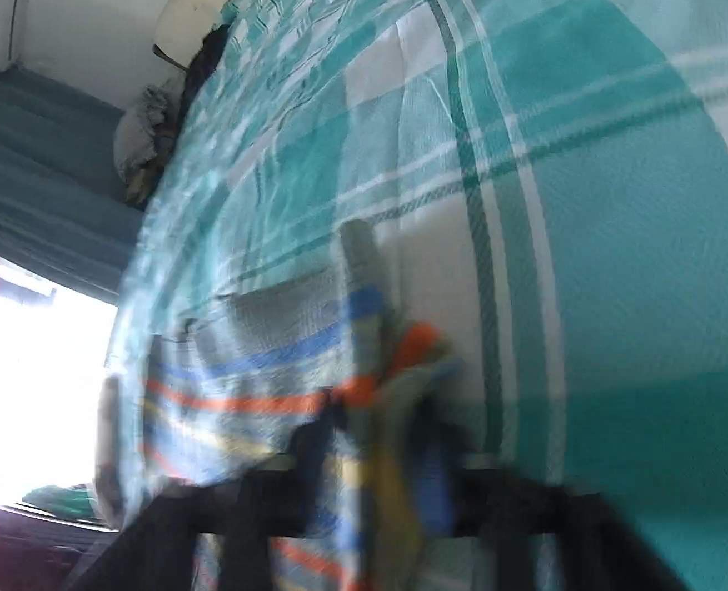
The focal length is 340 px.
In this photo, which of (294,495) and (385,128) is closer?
(294,495)

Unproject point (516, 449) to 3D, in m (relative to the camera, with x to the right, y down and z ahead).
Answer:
(0.041, 0.041, 0.079)

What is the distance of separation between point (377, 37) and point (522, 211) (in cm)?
20.4

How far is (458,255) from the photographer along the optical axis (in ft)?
0.359

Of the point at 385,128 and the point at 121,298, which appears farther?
the point at 121,298

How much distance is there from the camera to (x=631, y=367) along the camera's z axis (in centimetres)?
6.2

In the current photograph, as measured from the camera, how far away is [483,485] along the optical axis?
0.063 m

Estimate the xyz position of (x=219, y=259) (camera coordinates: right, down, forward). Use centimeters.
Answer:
(-12.1, -3.1, 26.7)

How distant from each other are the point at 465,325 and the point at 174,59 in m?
2.018

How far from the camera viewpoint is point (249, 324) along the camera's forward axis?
17.2cm

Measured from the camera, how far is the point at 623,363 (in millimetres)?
64

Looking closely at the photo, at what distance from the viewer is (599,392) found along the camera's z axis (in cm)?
6.7

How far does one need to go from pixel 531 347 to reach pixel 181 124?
1.887 meters

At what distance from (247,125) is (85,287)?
6.650 feet

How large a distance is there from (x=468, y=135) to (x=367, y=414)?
0.107m

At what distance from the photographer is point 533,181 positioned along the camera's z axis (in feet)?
0.311

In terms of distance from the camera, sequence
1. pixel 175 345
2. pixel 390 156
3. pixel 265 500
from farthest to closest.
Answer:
1. pixel 175 345
2. pixel 390 156
3. pixel 265 500

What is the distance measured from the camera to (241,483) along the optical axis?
64 millimetres

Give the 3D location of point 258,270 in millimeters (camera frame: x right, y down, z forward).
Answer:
(-66, -16, 205)

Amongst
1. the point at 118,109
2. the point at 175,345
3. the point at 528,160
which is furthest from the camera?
the point at 118,109

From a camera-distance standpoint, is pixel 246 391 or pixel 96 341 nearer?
pixel 246 391

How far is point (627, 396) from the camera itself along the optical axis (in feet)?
0.201

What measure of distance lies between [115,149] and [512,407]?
8.165ft
